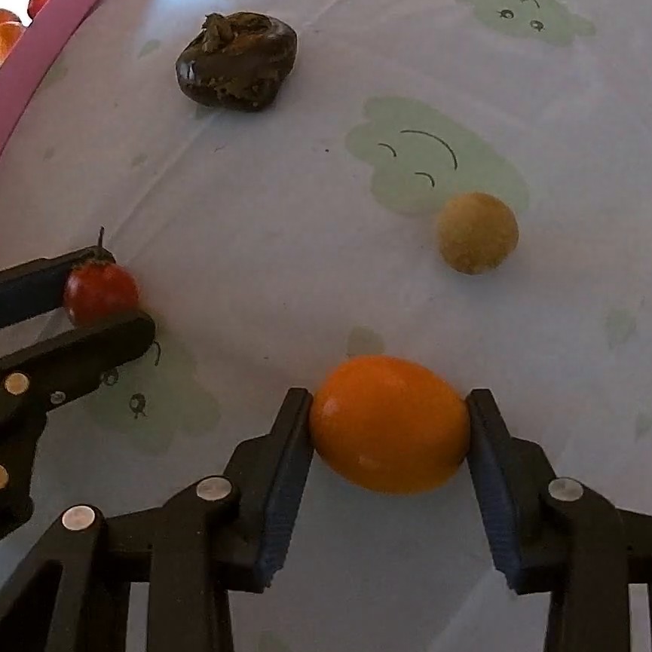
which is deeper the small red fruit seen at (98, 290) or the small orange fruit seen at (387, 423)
the small red fruit

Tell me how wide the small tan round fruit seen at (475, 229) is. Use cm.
2.3 cm

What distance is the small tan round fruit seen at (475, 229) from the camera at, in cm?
12.5 cm

